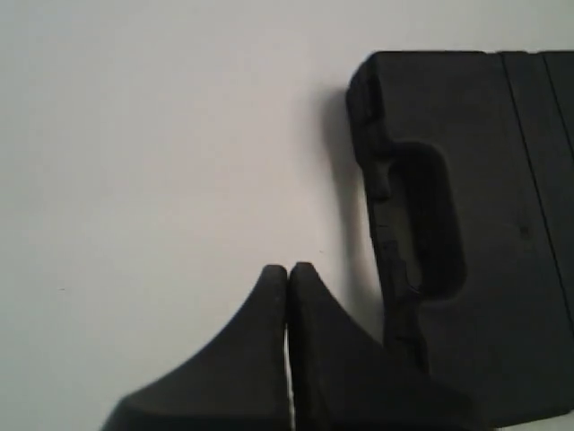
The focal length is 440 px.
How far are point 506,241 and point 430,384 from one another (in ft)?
0.90

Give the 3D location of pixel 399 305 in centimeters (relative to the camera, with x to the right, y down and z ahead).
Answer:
(7.6, 7.3, 29.4)

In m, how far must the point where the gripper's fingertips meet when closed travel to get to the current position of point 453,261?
0.21

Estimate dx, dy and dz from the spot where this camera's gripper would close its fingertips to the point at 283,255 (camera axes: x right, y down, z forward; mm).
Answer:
(-3, 14, 219)

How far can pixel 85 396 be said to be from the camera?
29.5 cm

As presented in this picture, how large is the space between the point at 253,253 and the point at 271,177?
2.49 inches

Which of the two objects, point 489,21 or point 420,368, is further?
point 489,21

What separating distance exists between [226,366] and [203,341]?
0.862ft

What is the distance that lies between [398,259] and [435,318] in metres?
0.04

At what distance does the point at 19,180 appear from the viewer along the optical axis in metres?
0.33

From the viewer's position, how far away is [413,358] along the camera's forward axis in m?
0.28

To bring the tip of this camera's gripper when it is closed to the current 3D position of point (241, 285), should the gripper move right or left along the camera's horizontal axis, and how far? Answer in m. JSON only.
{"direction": "left", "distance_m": 0.034}

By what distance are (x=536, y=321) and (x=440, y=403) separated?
0.28m

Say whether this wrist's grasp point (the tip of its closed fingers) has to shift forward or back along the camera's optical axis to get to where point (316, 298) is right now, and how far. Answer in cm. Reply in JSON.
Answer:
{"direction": "back", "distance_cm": 2.4}

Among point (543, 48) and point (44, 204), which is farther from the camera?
point (543, 48)

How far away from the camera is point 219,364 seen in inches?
2.70

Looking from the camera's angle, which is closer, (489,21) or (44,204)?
(44,204)

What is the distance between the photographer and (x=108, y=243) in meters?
0.32

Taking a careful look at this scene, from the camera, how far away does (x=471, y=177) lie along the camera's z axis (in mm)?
314

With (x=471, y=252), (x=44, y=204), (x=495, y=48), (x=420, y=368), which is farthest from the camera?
(x=495, y=48)

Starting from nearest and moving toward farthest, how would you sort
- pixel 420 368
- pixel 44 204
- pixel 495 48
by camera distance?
pixel 420 368 → pixel 44 204 → pixel 495 48

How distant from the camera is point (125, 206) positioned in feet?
1.09

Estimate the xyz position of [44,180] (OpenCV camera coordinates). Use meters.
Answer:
(-0.177, -0.011, 0.328)

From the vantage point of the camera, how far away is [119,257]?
32.1cm

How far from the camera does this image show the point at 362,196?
361 mm

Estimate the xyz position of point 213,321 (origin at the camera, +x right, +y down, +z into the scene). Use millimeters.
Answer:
(-52, 90, 319)

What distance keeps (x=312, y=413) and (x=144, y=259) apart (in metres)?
0.28
